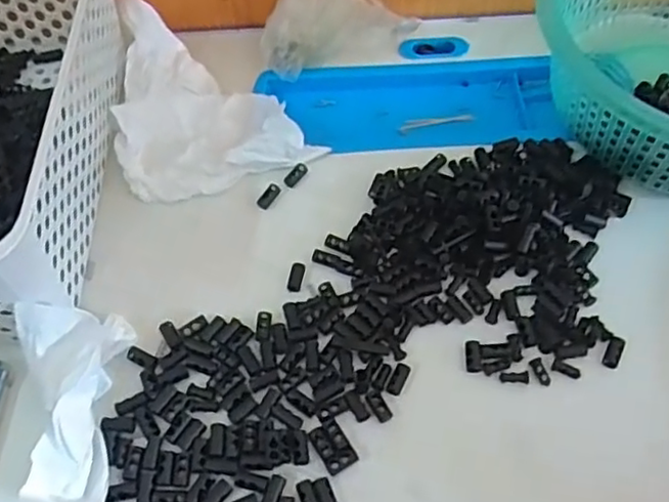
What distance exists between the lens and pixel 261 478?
0.360m

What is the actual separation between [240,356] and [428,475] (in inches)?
5.11

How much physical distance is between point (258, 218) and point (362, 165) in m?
0.087

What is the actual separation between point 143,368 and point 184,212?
0.121m

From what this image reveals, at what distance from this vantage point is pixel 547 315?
0.413m

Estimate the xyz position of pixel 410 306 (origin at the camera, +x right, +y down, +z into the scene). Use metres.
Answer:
(0.048, 0.035, 0.417)

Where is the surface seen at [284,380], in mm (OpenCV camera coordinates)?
(-29, 77, 393)

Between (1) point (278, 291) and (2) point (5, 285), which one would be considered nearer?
(2) point (5, 285)

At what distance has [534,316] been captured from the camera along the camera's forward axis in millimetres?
412

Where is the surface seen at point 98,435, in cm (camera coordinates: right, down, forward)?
(-13.1, 10.3, 36.7)

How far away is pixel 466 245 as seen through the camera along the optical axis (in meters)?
0.431

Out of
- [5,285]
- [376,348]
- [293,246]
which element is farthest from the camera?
[293,246]

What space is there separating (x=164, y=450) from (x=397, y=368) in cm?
14.2

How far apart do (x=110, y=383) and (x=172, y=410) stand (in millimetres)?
40

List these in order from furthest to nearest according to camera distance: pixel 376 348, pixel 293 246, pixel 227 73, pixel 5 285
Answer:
pixel 227 73 > pixel 293 246 > pixel 376 348 > pixel 5 285

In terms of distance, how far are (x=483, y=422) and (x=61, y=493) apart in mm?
233

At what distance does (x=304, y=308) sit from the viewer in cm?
42.0

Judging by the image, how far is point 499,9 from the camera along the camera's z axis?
595 millimetres

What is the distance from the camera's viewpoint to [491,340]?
406 mm

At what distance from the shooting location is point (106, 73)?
0.501 meters

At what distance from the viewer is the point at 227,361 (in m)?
0.401

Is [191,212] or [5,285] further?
[191,212]
